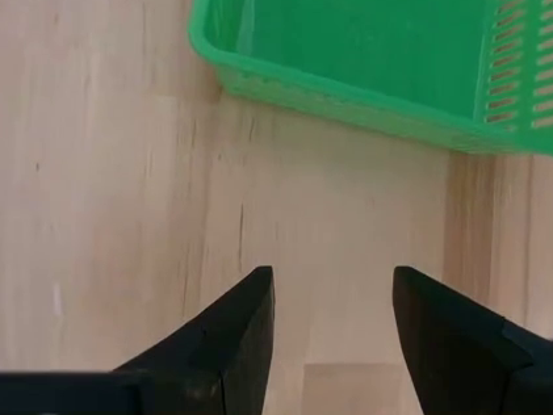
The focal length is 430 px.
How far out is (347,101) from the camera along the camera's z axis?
13.9cm

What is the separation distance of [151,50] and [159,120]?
0.027 meters

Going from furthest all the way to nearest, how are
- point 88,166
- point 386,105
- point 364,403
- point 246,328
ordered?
1. point 364,403
2. point 88,166
3. point 386,105
4. point 246,328

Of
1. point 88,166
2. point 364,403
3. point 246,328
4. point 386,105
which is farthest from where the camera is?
point 364,403

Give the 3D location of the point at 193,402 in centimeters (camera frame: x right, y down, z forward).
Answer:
(-0.9, 2.2, 4.8)

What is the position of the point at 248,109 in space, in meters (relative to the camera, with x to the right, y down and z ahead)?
(-0.011, -0.041, 0.177)

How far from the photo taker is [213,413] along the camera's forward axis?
0.181 feet

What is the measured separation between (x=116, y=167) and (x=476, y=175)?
16.4cm

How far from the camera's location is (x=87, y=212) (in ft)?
0.528

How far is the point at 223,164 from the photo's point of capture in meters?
0.174

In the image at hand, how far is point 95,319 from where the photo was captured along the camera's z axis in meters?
0.161

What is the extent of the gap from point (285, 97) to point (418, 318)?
4.03 inches

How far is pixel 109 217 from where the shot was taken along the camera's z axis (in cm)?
16.3

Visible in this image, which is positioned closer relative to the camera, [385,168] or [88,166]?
[88,166]

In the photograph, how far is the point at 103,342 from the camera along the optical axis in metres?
0.161

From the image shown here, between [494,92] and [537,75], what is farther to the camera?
[494,92]

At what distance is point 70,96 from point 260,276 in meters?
0.111

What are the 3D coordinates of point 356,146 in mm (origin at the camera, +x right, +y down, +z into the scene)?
(36, -27, 189)

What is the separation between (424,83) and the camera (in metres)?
0.199

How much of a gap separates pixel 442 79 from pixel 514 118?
1.54 inches

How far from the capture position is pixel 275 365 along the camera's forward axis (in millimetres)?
177

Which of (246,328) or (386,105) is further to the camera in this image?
(386,105)

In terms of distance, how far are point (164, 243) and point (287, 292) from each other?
0.054 metres
